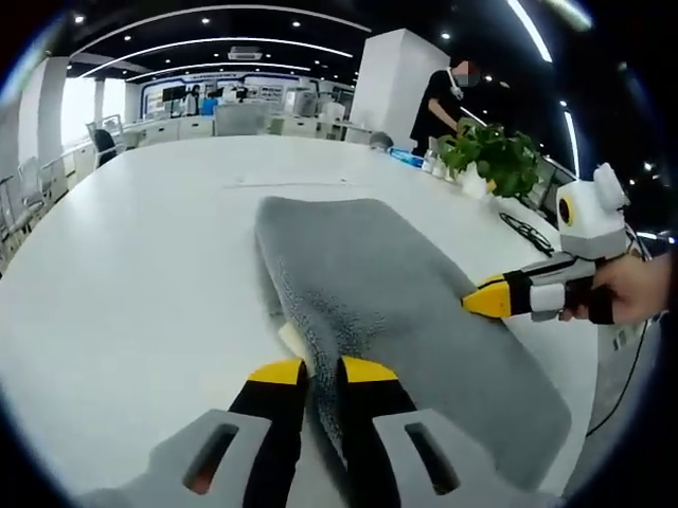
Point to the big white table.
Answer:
[127, 286]

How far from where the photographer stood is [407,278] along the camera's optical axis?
0.594 ft

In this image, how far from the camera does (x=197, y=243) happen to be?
19.7 cm

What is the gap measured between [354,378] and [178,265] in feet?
0.576

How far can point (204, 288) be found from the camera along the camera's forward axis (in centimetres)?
15.7

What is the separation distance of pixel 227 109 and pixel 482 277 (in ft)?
7.862

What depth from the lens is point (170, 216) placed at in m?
0.227

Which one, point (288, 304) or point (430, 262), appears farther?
point (430, 262)

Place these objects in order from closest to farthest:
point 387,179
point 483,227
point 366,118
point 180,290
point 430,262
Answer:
1. point 180,290
2. point 430,262
3. point 483,227
4. point 387,179
5. point 366,118

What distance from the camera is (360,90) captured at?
9.848 ft

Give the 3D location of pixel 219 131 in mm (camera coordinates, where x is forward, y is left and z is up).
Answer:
(1693, 1057, 1191)

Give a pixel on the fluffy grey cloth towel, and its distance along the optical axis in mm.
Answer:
(392, 307), 153 mm

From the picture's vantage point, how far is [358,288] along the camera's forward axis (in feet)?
0.528

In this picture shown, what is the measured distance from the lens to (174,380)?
0.094 meters

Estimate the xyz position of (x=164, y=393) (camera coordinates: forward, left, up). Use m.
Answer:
(0.085, 0.097, -0.079)

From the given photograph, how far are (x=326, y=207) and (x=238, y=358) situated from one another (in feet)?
0.610

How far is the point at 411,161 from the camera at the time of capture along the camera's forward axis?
79.9cm

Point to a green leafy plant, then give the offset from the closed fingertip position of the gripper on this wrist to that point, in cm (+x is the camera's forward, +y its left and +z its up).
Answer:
(493,159), offset (37.5, -49.1, 34.7)

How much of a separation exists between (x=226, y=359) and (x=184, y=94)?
621.0 centimetres

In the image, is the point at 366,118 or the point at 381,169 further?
the point at 366,118
